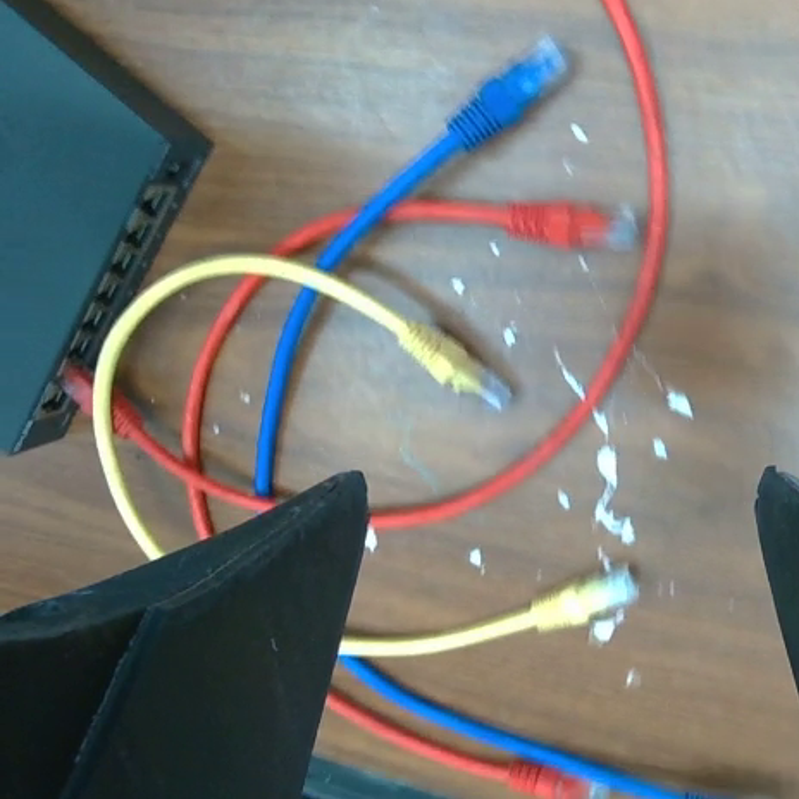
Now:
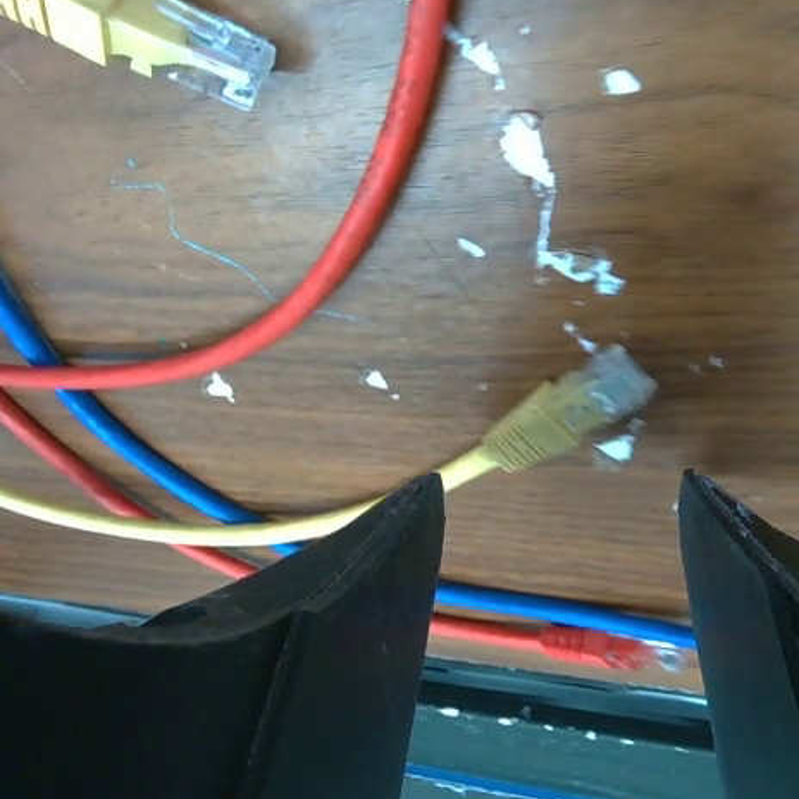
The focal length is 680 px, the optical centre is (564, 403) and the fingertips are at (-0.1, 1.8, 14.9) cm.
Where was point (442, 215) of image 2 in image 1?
[555, 484]
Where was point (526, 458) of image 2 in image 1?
[553, 622]
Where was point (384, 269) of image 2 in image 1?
[512, 501]
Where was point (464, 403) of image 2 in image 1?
[523, 584]
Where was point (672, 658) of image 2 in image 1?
[598, 796]
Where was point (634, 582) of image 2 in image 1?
[586, 734]
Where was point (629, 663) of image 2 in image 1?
[568, 798]
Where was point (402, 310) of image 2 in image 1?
[510, 524]
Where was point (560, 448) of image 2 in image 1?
[574, 620]
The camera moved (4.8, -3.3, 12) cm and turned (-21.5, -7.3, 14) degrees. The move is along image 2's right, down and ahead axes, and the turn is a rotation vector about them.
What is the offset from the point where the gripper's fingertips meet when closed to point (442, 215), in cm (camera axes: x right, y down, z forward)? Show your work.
Match in image 1: (555, 484)
Lens distortion: small
With the camera's turn undone = (555, 484) rotated by (21.5, 7.3, -14) degrees = (632, 215)
Shift in x = 632 − 442 = 190 px
Pixels from centre = 632 − 564 = 68 px
Depth = (focal length × move right − pixels from centre × move ahead) ÷ shift = (680 × 4.8 − 68 × 12) ÷ 190 = (3264 − 816) ÷ 190 = 2448 ÷ 190 = 12.9 cm
Right of the camera = (x − centre x) × depth ÷ focal length = (442 − 564) × 12.9 ÷ 680 = -2.3 cm
Down from the camera = (y − centre y) × depth ÷ focal length = (215 − 403) × 12.9 ÷ 680 = -3.6 cm
From the fingertips = (right, down, depth) − fingertips = (-2.3, -3.6, 12.9) − (-0.1, 1.8, 14.9) = (-2.2, -5.4, -2.0) cm
Would closing now pinch that exact spot? no
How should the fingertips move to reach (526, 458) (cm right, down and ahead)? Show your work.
Match in image 1: (553, 622)
Lens distortion: small
With the camera's turn undone = (553, 622) rotated by (21.5, 7.3, -14) degrees = (660, 348)
Shift in x = 660 − 526 = 134 px
Pixels from centre = 660 − 564 = 96 px
Depth = (focal length × move right − pixels from centre × move ahead) ÷ shift = (680 × 4.8 − 96 × 12) ÷ 134 = (3264 − 1152) ÷ 134 = 2112 ÷ 134 = 15.8 cm
Right of the camera = (x − centre x) × depth ÷ focal length = (526 − 564) × 15.8 ÷ 680 = -0.9 cm
Down from the camera = (y − centre y) × depth ÷ focal length = (458 − 403) × 15.8 ÷ 680 = 1.3 cm
From the fingertips = (right, down, depth) − fingertips = (-0.9, 1.3, 15.8) − (-0.1, 1.8, 14.9) = (-0.8, -0.5, 0.9) cm
Would closing now pinch that exact spot? maybe
